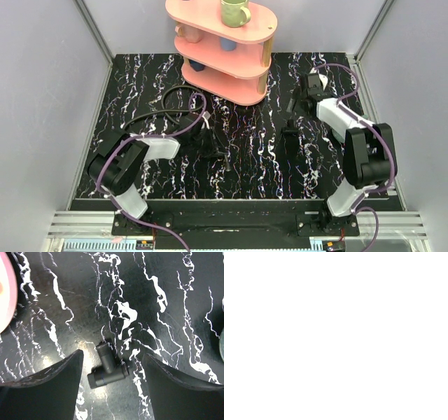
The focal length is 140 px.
Right now, the small black tee fitting seen at 106,374 is 69 mm from the gripper tips.
